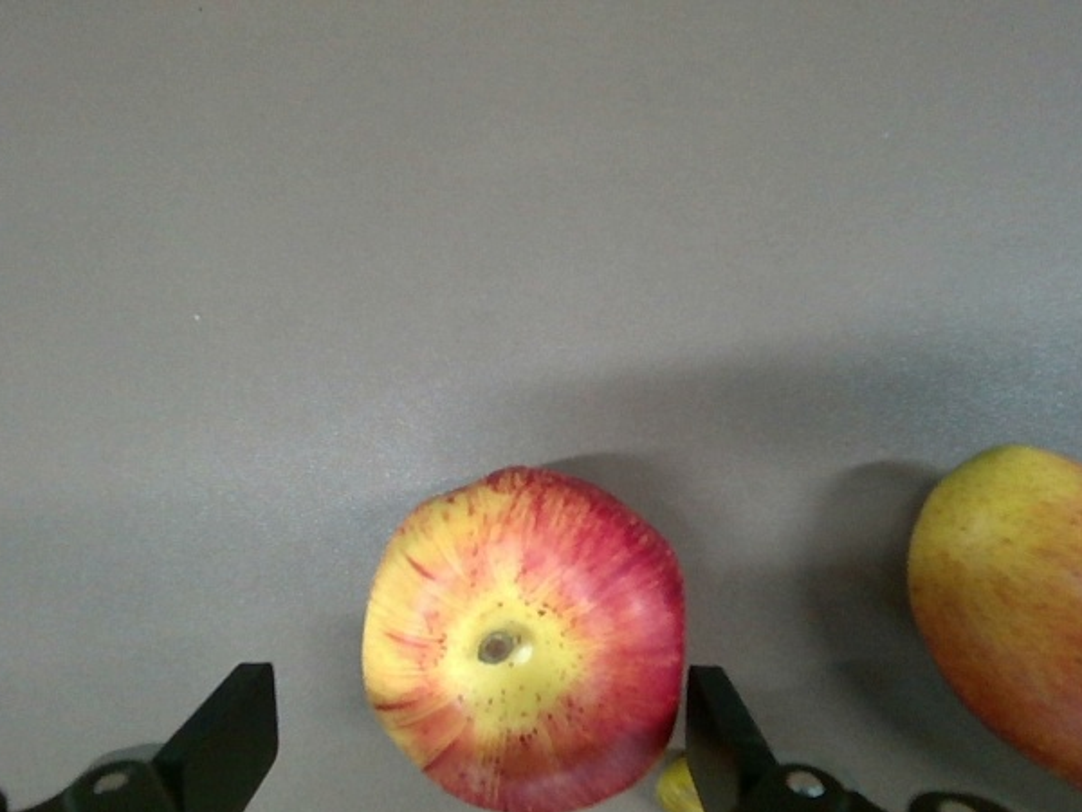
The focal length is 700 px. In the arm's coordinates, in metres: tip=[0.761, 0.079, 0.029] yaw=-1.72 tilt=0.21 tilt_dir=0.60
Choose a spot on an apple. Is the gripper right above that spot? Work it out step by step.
Apple: pixel (523, 666)
Where the gripper would land: (481, 705)
Offset right in the picture: about 0.016 m
Offset up in the picture: about 0.018 m
Picture right, in the arm's axes = (cos(yaw), sin(yaw)) = (cos(-1.72), sin(-1.72)) = (-0.149, -0.989)
Picture up, in the arm's axes = (-sin(yaw), cos(yaw)) = (0.989, -0.149)
Move = offset right * picture right + offset up * picture up = 0.016 * (-0.149, -0.989) + 0.018 * (0.989, -0.149) = (0.015, -0.019) m
New position = tip + move = (0.761, 0.079) + (0.015, -0.019) = (0.776, 0.060) m
Distance to move = sqrt(0.015^2 + (-0.019)^2) = 0.024 m
Lined up (within 0.02 m)? 0.024 >= 0.02, so no
